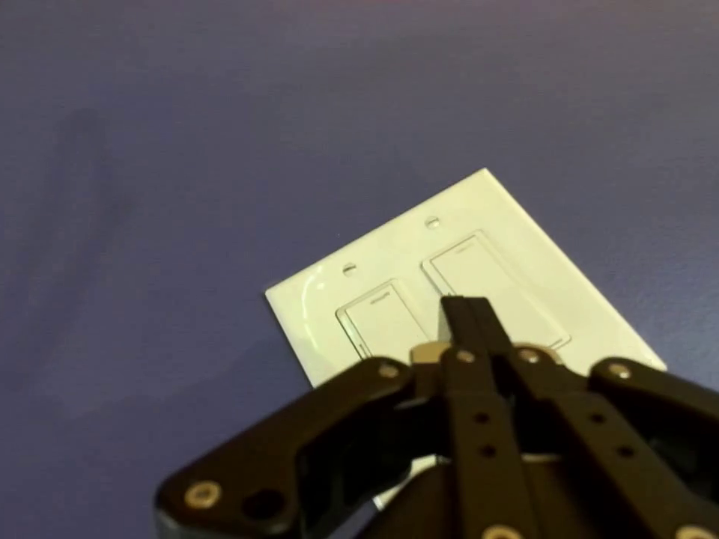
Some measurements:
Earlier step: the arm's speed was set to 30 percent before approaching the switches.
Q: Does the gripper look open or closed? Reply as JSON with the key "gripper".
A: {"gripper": "closed"}
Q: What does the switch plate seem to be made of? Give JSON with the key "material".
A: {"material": "plastic"}
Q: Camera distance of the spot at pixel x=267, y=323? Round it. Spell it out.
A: Twenty-six centimetres
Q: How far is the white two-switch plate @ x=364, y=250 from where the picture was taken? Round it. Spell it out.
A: Twenty-seven centimetres
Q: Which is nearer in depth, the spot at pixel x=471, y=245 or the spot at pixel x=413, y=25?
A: The spot at pixel x=471, y=245
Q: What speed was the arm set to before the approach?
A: 30 percent
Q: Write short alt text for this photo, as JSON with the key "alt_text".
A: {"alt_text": "A dark robot gripper in front of a white switch plate on a blue-purple surface"}
